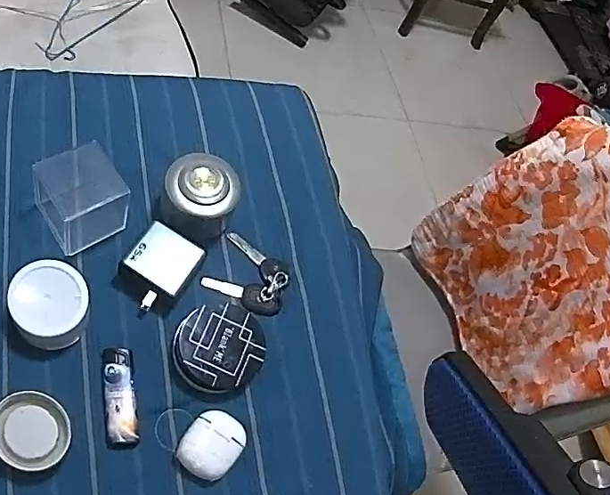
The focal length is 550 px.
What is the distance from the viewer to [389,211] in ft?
5.218

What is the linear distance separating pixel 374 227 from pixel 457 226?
2.146 feet

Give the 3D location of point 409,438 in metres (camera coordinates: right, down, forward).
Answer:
(0.166, 0.288, 0.790)

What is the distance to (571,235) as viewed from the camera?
0.738 metres

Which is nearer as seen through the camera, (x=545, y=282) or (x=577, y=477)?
(x=577, y=477)

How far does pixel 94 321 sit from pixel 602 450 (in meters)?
1.471

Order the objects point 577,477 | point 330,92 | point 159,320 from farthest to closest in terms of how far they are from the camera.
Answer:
point 330,92 → point 159,320 → point 577,477

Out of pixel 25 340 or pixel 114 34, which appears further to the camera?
pixel 114 34

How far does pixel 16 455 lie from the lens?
36.9 centimetres

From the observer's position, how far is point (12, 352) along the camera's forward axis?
0.414 m

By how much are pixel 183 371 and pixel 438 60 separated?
1914mm

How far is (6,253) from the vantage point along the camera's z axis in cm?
44.6

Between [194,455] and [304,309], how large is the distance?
6.97 inches

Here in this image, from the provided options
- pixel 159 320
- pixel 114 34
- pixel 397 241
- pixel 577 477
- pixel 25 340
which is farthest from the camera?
pixel 397 241

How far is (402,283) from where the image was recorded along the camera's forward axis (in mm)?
948

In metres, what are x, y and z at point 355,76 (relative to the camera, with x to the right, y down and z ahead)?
(0.188, -0.583, 1.830)

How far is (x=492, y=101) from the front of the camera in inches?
80.04

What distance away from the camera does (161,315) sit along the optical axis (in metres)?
0.476

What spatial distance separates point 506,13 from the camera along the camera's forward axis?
2450 mm

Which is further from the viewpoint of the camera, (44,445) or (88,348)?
(88,348)

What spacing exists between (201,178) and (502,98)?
1.884m

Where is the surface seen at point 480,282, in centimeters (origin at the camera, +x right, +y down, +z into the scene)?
(29.4, 6.2, 88.3)

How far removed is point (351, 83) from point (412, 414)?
4.170 feet
